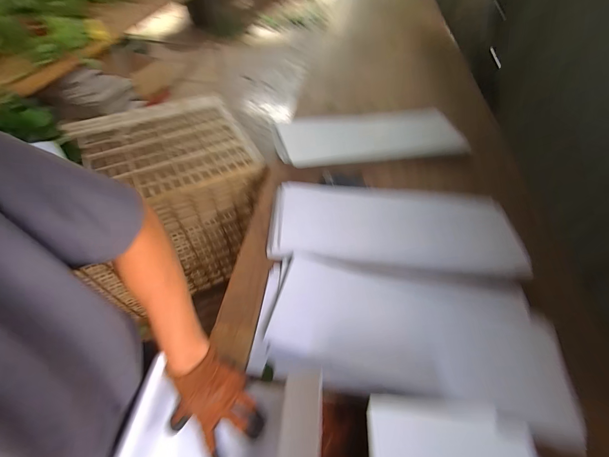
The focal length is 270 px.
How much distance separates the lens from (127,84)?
5.945ft

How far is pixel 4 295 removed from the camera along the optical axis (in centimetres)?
19.2

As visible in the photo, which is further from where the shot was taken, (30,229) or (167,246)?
(167,246)

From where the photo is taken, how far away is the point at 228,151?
1041 millimetres

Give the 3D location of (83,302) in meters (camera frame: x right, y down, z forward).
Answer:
(-0.213, 0.072, 0.260)

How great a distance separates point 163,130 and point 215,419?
1.075m

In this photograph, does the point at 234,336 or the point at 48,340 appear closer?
the point at 48,340

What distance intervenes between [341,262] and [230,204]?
0.556m

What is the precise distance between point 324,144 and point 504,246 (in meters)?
0.638

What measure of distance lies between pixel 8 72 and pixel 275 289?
1.929 metres

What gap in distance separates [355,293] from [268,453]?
0.338 meters

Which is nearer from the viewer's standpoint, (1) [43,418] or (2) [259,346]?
(1) [43,418]

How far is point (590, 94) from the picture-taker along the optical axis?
40.44 inches

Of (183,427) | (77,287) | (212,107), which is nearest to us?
(77,287)

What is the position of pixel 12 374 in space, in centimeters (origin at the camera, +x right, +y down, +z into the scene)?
(-20.6, 10.3, 19.0)

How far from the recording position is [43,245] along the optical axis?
0.713ft

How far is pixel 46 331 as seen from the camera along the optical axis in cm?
22.1

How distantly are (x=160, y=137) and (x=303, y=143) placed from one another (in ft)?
1.915

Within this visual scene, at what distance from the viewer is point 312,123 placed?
3.300 ft

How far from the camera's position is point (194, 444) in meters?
0.408

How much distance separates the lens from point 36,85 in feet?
4.785

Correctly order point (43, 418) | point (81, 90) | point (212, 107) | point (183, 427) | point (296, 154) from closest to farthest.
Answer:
point (43, 418)
point (183, 427)
point (296, 154)
point (212, 107)
point (81, 90)

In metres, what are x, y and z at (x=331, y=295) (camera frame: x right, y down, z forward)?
(0.062, 0.154, 0.621)
